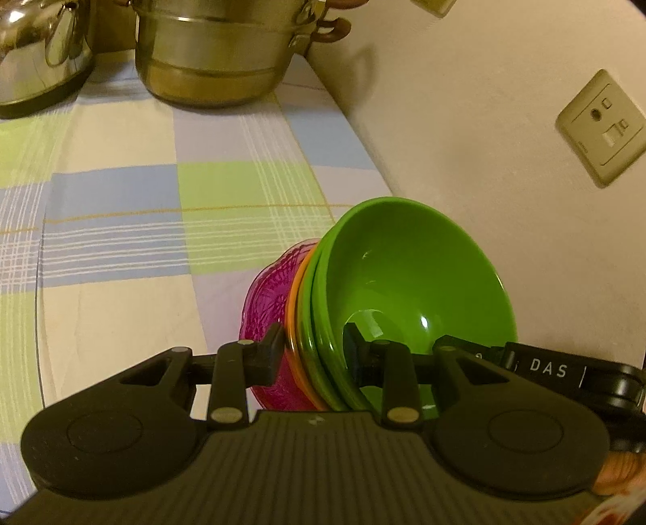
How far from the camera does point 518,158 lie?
26.6 centimetres

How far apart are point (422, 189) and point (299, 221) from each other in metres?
0.185

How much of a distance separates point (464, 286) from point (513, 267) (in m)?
0.149

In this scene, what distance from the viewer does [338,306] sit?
0.655 feet

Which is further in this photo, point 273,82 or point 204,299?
point 273,82

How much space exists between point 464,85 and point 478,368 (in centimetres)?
36.4

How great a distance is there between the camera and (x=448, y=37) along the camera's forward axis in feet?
0.988

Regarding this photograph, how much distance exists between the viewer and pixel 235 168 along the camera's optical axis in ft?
1.165

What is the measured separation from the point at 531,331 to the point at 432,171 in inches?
9.63

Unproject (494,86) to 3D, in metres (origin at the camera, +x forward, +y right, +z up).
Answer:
(0.267, 0.212, 0.198)

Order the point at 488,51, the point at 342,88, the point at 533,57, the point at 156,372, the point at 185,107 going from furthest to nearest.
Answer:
the point at 342,88
the point at 185,107
the point at 488,51
the point at 533,57
the point at 156,372

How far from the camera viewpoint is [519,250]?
0.282 metres

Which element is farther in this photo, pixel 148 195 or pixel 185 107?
pixel 185 107

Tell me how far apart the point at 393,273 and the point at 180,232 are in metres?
0.211

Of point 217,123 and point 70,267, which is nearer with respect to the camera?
point 70,267

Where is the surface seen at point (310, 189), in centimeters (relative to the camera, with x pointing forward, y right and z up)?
(38.2, -0.5, 8.4)

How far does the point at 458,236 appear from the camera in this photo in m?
0.194

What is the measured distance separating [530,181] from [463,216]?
104mm

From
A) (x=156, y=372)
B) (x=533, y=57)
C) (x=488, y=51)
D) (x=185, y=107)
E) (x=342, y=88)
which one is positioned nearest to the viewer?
(x=156, y=372)

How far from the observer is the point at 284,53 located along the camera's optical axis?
36.7 centimetres

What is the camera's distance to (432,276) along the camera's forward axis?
21.0 centimetres

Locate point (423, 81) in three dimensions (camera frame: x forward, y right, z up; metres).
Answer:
(0.360, 0.155, 0.247)

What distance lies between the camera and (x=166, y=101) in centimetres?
37.5
